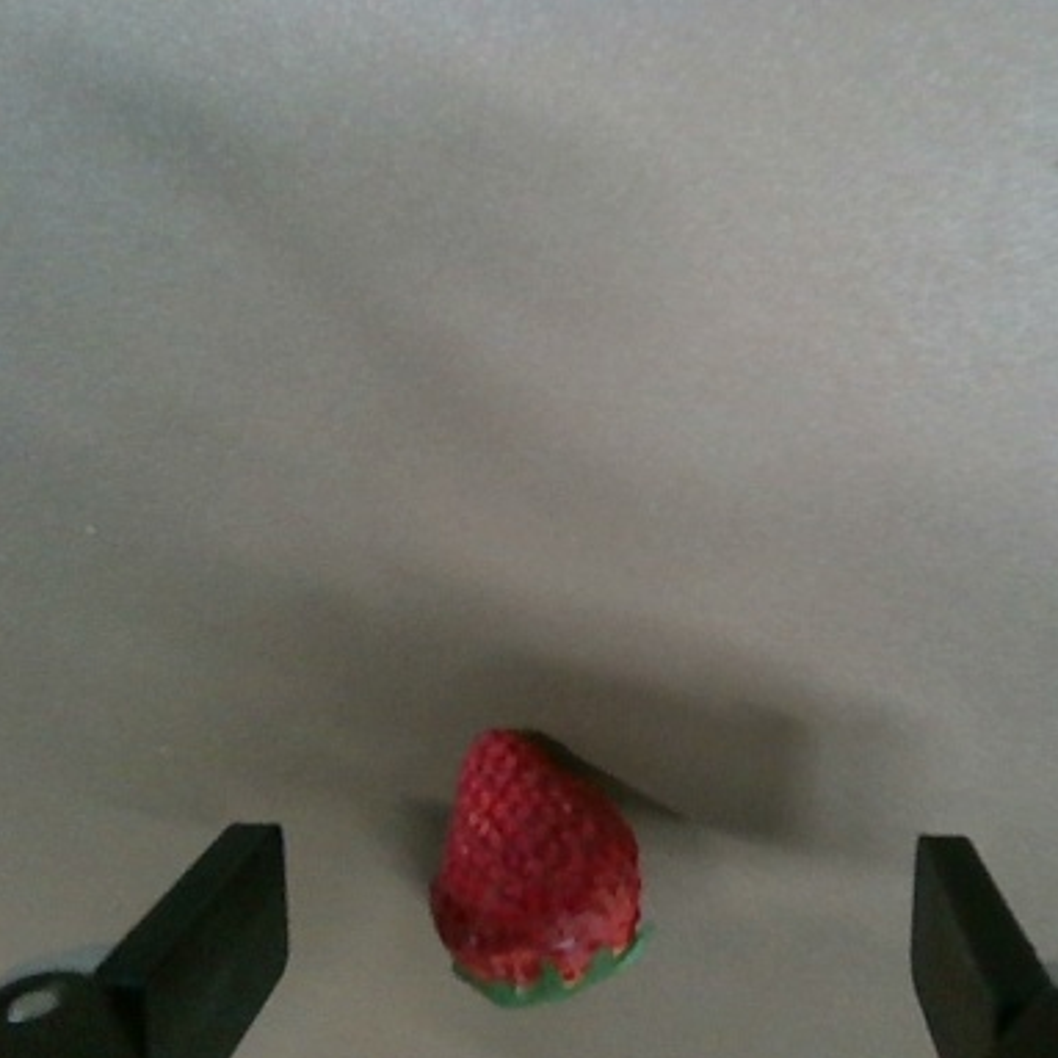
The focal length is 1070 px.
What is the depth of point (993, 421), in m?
0.154
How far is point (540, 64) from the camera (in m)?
0.143
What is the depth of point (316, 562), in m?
0.160
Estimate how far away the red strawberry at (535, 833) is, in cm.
14.9
